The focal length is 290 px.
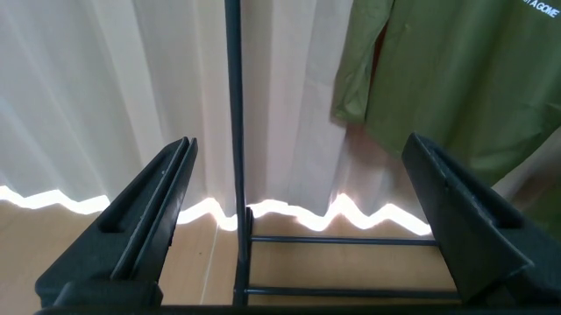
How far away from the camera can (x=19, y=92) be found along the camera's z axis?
663 millimetres

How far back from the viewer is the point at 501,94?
1.336ft

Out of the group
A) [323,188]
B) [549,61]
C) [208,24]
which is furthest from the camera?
[323,188]

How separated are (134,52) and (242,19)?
232mm

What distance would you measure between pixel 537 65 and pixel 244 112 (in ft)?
1.713

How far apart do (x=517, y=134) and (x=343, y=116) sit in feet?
0.962

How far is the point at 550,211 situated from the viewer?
43.2 centimetres

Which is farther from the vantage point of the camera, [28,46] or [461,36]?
[28,46]

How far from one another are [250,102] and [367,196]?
17.91 inches

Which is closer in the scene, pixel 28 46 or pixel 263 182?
pixel 28 46

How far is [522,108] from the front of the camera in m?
0.399

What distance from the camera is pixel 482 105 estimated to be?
0.432 meters

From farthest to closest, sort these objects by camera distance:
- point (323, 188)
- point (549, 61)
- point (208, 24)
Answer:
point (323, 188) → point (208, 24) → point (549, 61)

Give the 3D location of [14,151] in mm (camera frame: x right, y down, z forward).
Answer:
(-739, -10, 793)

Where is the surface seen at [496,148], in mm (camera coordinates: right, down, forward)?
(350, -11, 443)

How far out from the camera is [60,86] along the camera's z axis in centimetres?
63.2

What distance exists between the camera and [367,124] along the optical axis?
59.8 cm

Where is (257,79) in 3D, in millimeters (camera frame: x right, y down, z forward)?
(-43, -173, 641)

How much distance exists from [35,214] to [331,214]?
965 millimetres

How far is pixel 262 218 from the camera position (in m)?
0.911

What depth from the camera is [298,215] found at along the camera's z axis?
910 mm

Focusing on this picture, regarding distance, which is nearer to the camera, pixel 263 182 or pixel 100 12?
pixel 100 12

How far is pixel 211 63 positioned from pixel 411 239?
755 mm
